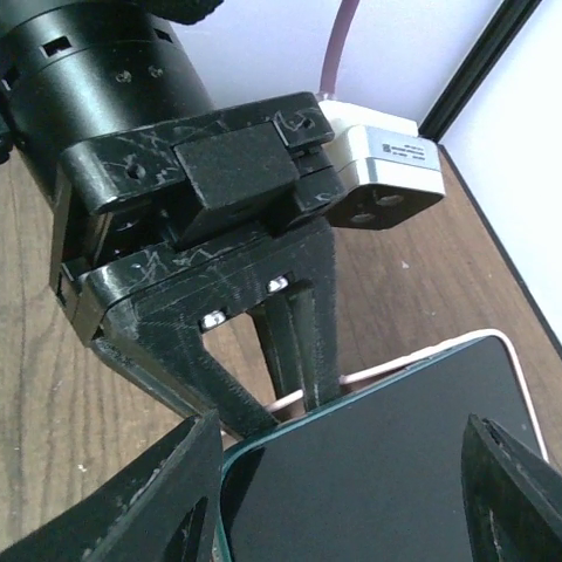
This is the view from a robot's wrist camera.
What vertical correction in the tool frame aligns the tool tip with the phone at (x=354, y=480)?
down 1.4 inches
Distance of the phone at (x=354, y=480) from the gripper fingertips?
1.6 inches
